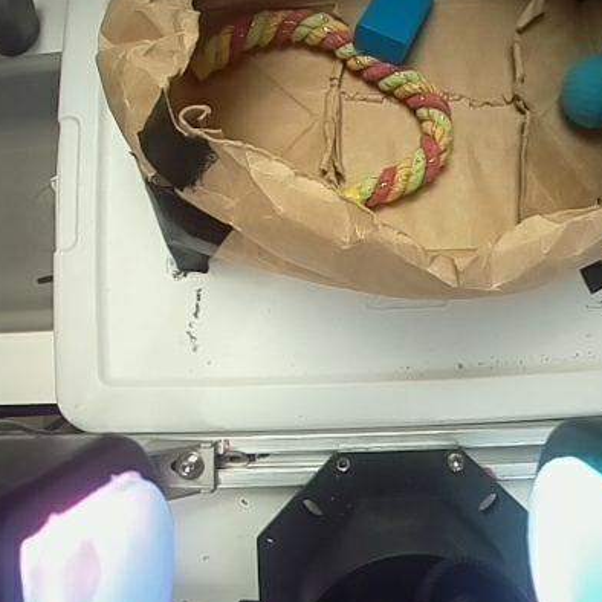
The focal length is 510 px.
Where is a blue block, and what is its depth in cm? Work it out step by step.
Position in the image: (394, 12)
Opposite edges: (370, 3), (421, 28)
Size in the image = √((421 − 370)² + (28 − 3)²) = 57 px
Physical size ≈ 3.1 cm
Distance = focal length × physical size ÷ size in the image = 510 × 3.1 ÷ 57 = 27.7 cm
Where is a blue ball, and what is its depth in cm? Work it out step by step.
Position in the image: (599, 92)
Opposite edges: (599, 54), (599, 129)
Size in the image = 129 − 54 = 75 px
Physical size ≈ 4.0 cm
Distance = focal length × physical size ÷ size in the image = 510 × 4.0 ÷ 75 = 27.2 cm
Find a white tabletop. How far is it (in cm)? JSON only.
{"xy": [401, 359], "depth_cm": 27.9}
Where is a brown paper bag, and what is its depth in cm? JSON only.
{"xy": [373, 243], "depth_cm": 16.3}
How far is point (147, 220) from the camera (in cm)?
29.3
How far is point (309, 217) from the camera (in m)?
0.165
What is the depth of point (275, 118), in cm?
29.1
